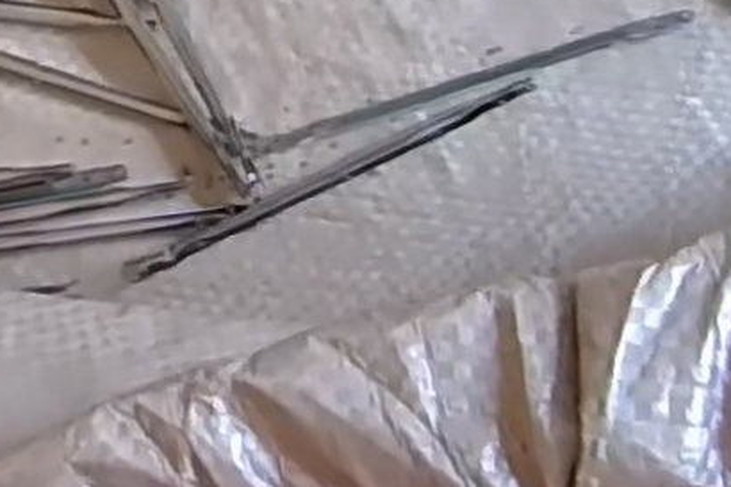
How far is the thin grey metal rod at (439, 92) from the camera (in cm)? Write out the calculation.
Edges: (248, 146), (693, 19)
Actual size ≈ 13.8 cm
Size in pixels = √((693 - 248)² + (146 - 19)²) = 463 px
Focal length ≈ 1080 px
Distance from the camera = focal length · actual size / size in pixels = 1080 · 13.8 / 463 = 32.2 cm
